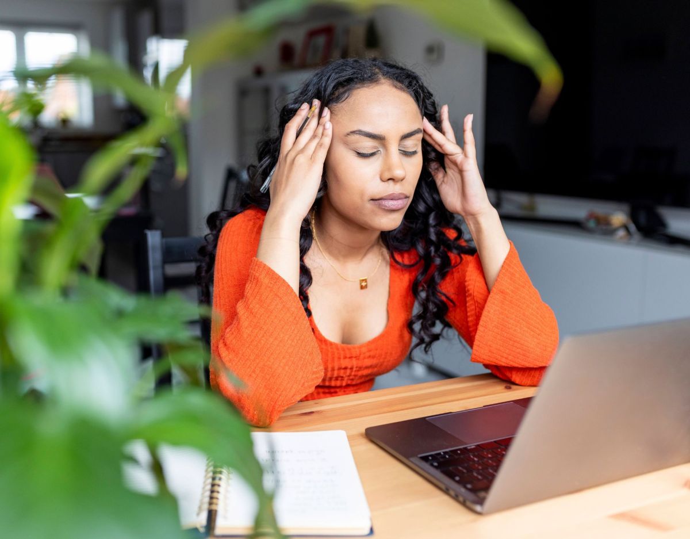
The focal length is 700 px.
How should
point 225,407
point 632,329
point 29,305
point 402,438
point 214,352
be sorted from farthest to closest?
point 214,352, point 402,438, point 632,329, point 225,407, point 29,305

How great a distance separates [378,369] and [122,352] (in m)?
1.13

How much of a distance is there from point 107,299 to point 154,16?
680cm

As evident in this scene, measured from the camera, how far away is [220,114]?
5.78 metres

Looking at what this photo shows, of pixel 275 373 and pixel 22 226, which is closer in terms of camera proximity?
pixel 22 226

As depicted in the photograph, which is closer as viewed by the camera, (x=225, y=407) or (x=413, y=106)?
(x=225, y=407)

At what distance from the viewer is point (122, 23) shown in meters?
8.16

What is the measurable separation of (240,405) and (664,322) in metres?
0.58

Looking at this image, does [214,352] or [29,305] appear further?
[214,352]

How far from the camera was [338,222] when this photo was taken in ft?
4.59

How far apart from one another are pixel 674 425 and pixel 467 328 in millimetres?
639

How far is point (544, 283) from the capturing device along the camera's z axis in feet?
8.29

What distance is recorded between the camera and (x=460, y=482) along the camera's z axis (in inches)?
29.2

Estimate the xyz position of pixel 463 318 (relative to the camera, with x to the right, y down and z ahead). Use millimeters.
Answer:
(238, 98, 1410)

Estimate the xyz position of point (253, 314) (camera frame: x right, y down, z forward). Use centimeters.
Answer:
(-14, 7, 105)

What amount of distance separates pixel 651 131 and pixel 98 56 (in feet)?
7.69

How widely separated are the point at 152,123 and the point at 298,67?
4862 mm

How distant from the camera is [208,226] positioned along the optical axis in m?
1.45

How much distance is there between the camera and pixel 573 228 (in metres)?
2.58

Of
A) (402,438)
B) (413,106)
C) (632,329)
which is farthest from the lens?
(413,106)

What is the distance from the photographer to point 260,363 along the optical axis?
103 cm

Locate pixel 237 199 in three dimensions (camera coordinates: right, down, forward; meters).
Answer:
(-0.23, -0.15, 1.53)

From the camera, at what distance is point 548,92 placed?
26 centimetres
